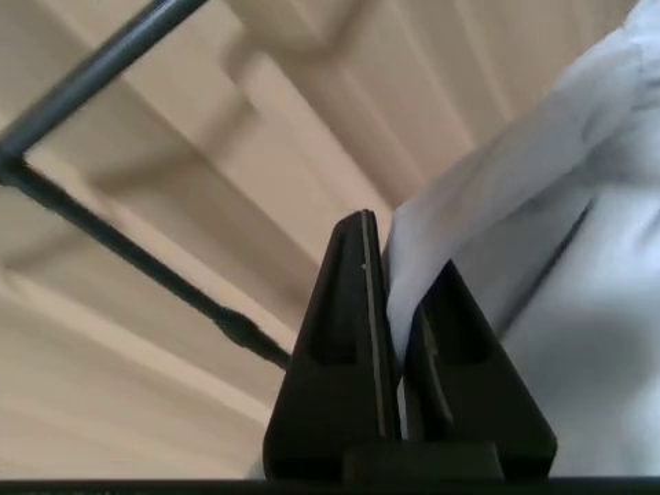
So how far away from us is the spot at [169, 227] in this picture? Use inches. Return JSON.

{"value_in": 19.9}

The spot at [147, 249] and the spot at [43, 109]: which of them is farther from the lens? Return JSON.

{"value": "spot at [147, 249]"}

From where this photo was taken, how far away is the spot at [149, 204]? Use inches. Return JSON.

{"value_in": 19.1}

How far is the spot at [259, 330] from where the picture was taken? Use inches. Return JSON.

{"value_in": 20.6}

